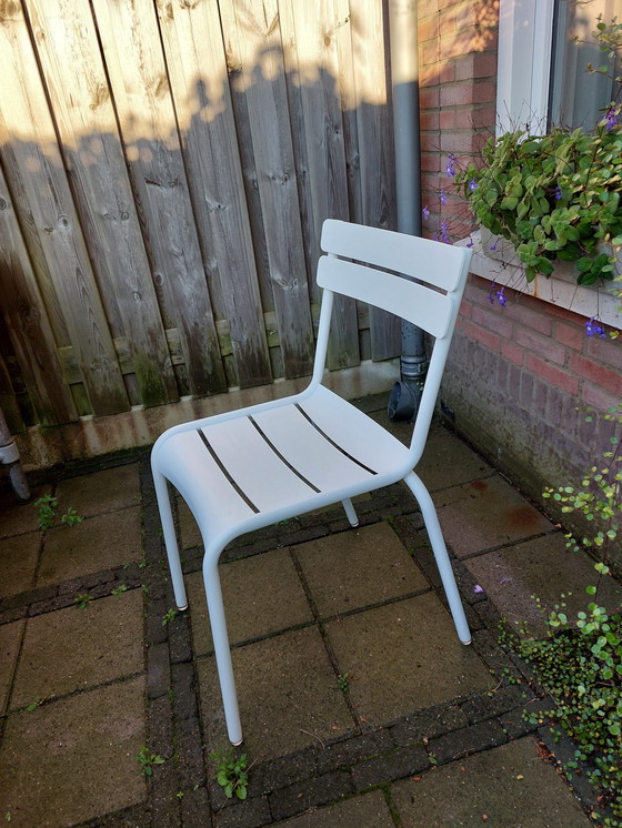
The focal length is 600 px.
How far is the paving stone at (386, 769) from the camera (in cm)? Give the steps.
Opposite edges: (352, 779), (428, 755)
Actual size ≈ 18.5 cm
Apparent size = √((428 − 352)² + (779 − 755)²) = 80 px
Depth = focal length × actual size ÷ apparent size = 600 × 18.5 ÷ 80 = 138.8 cm
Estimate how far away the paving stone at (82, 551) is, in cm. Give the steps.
Opposite edges: (39, 563), (141, 537)
Actual size ≈ 39.2 cm
Apparent size = √((141 − 39)² + (563 − 537)²) = 105 px
Depth = focal length × actual size ÷ apparent size = 600 × 39.2 ÷ 105 = 224.0 cm
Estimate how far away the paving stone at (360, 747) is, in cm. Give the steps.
Opposite edges: (318, 763), (391, 737)
Actual size ≈ 18.5 cm
Apparent size = √((391 − 318)² + (763 − 737)²) = 77 px
Depth = focal length × actual size ÷ apparent size = 600 × 18.5 ÷ 77 = 144.2 cm
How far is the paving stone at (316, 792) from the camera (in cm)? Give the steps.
Opposite edges: (269, 807), (351, 780)
Actual size ≈ 19.6 cm
Apparent size = √((351 − 269)² + (807 − 780)²) = 86 px
Depth = focal length × actual size ÷ apparent size = 600 × 19.6 ÷ 86 = 136.7 cm
